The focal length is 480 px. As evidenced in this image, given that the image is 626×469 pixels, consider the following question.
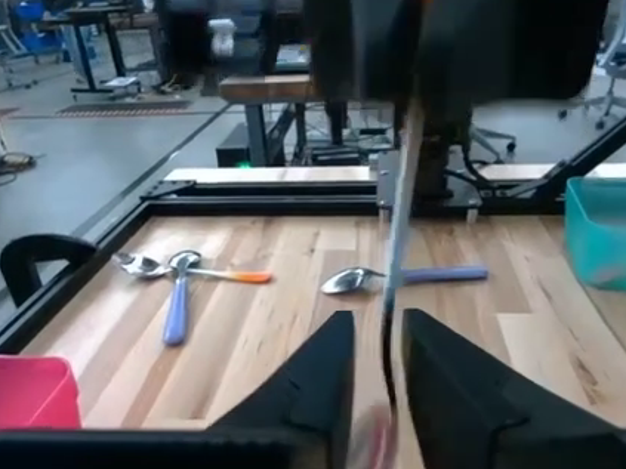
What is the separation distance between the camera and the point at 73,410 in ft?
0.941

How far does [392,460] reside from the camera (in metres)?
0.287

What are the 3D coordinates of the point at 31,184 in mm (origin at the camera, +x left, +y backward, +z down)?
(1885, -3321, -335)

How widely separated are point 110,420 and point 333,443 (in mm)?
330

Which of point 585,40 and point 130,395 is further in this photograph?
point 130,395

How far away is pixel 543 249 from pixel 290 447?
0.524 m

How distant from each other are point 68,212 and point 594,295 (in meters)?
2.980

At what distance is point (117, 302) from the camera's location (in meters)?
0.465

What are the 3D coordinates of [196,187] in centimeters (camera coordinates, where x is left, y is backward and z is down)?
(16.0, -67.5, -6.5)

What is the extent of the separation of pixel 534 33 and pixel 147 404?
33.5cm

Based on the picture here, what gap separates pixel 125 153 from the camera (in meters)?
3.781

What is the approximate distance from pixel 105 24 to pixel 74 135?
1674mm

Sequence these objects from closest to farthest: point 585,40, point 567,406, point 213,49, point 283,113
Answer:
point 567,406
point 585,40
point 213,49
point 283,113

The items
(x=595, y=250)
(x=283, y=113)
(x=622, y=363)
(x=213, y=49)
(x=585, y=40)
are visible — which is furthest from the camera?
(x=283, y=113)

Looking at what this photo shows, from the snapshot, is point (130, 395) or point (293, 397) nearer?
point (293, 397)

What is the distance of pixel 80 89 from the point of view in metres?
5.320

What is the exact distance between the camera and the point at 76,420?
0.951 feet

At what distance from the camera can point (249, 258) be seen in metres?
0.525

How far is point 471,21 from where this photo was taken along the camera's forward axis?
0.081 m

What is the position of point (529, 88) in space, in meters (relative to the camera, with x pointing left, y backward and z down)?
(-0.052, -0.113, -0.035)

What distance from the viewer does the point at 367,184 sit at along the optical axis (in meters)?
0.645

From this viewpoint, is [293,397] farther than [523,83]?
No

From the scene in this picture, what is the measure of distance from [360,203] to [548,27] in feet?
1.603
